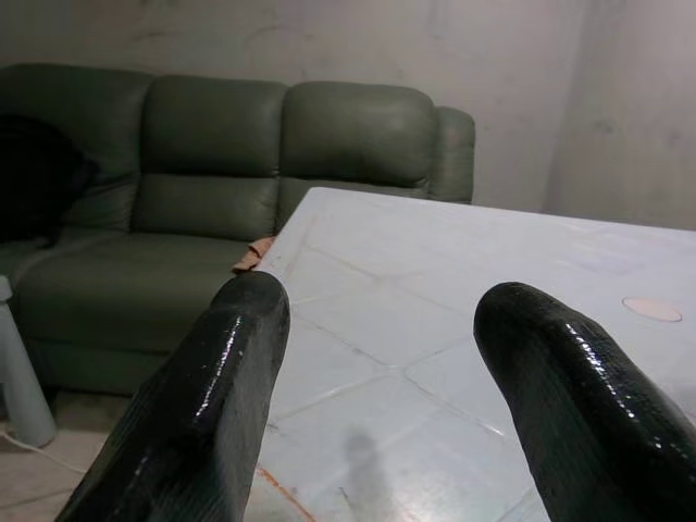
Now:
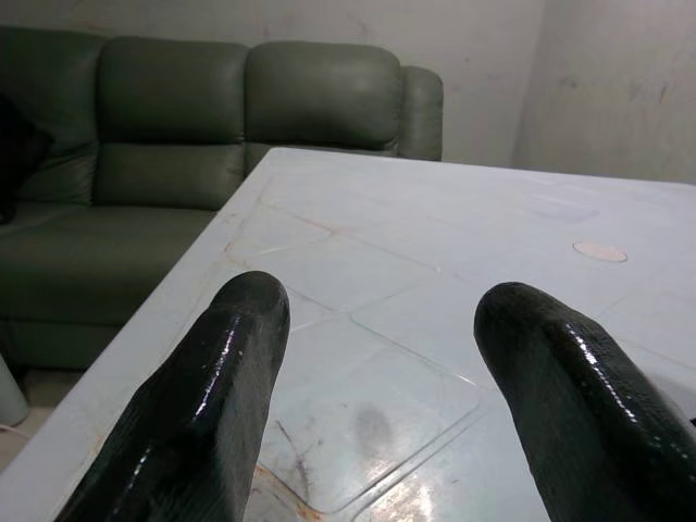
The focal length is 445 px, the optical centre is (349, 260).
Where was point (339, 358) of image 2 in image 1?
[396, 418]
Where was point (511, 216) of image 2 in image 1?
[554, 267]
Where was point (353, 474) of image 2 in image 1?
out of view
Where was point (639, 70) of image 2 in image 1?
[679, 118]
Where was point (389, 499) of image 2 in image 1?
out of view
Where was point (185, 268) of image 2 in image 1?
hidden
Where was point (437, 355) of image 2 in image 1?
[494, 419]
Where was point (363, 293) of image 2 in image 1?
[413, 347]
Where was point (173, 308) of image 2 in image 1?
hidden
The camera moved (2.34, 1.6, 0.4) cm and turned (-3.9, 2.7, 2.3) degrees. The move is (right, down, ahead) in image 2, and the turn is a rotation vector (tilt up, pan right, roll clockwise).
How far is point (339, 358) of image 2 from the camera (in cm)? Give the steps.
In image 1: (396, 418)
Lens distortion: small
With the camera's turn undone = (396, 418) rotated by (3.9, -2.7, -2.3) degrees = (380, 383)
Parallax in x = 380 - 339 = 41 px
Pixels from centre = 380 - 349 = 31 px
Depth = (focal length * move right - pixels from centre * move ahead) / parallax = (445 * 2.34 - 31 * 0.4) / 41 = (1041.3 - 12.4) / 41 = 1028.9 / 41 = 25.1 cm
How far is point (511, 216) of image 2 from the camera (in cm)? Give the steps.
In image 1: (554, 267)
Lens distortion: small
With the camera's turn undone = (554, 267) rotated by (3.9, -2.7, -2.3) degrees = (529, 229)
Parallax in x = 529 - 511 = 18 px
Pixels from centre = 529 - 349 = 180 px
Depth = (focal length * move right - pixels from centre * move ahead) / parallax = (445 * 2.34 - 180 * 0.4) / 18 = (1041.3 - 72) / 18 = 969.3 / 18 = 53.8 cm
